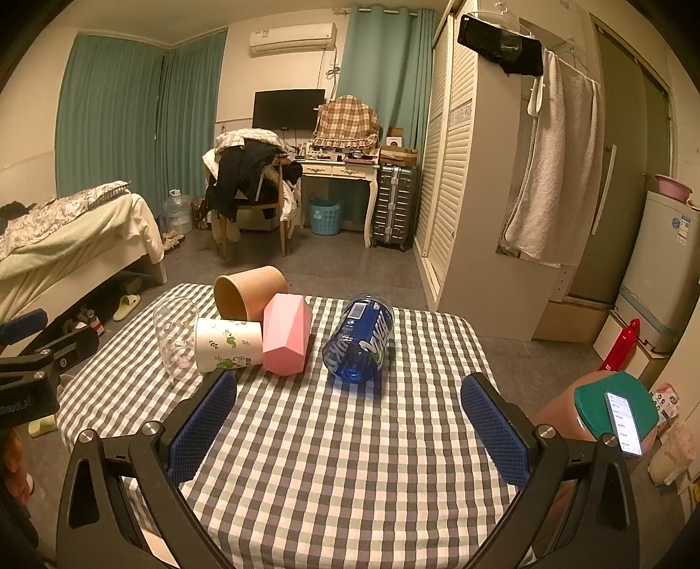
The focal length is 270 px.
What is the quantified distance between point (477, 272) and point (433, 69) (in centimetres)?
207.7

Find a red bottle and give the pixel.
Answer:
[621,344]

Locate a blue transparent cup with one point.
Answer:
[361,339]

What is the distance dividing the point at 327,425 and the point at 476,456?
6.26 inches

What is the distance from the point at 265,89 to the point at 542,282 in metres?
2.897

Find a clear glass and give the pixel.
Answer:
(175, 335)

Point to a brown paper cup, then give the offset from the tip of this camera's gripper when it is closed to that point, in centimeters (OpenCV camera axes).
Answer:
(250, 291), offset (-13.5, -4.0, 21.5)

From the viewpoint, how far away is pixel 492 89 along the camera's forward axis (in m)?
0.731

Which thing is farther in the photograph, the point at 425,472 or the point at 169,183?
the point at 169,183

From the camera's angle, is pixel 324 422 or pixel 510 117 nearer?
pixel 324 422

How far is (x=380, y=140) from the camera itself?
2.204 meters

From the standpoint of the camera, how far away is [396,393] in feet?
0.987

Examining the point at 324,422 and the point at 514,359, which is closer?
the point at 324,422

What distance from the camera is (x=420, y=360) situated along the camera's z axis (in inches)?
13.80

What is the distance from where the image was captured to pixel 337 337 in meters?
0.298

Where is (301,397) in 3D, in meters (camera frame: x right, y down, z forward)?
(-0.054, 0.116, 0.284)

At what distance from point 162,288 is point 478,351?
1.731 meters

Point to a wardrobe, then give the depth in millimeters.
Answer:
[473, 175], 927 millimeters

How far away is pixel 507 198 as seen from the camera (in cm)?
94.0

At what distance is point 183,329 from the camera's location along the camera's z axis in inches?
13.77

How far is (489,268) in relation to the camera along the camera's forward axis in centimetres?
109.6

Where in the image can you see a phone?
(617, 412)

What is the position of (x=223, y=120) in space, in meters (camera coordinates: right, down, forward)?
(-1.402, -1.923, 2.299)
